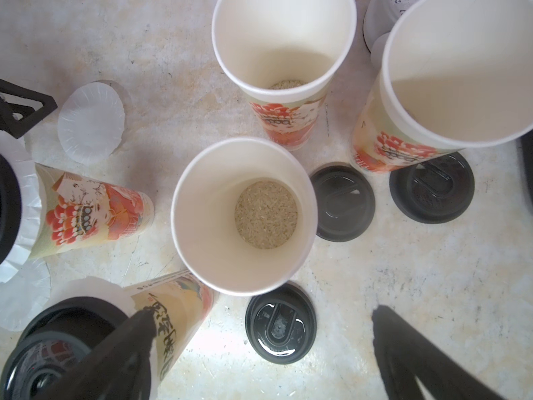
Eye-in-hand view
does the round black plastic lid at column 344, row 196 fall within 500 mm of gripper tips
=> yep
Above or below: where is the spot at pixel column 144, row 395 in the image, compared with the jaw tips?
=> In the image, the spot at pixel column 144, row 395 is below the jaw tips.
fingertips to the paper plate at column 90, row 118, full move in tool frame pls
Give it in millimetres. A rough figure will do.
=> The fingertips need to go 266 mm left, 35 mm up and 300 mm forward.
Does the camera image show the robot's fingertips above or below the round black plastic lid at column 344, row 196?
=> The robot's fingertips appear below the round black plastic lid at column 344, row 196 in the camera image.
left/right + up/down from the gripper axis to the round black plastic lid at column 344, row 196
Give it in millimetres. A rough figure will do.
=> The in-plane displacement from the gripper axis to the round black plastic lid at column 344, row 196 amounts to 100 mm right and 32 mm down.
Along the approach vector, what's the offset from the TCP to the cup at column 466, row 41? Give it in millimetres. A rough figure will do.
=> That'd be 99 mm.
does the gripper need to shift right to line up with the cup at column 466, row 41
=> yep
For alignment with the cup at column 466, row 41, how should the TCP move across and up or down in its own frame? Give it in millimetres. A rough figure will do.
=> To line the gripper up with the cup at column 466, row 41 in its own frame, it should move 122 mm right and 106 mm up.
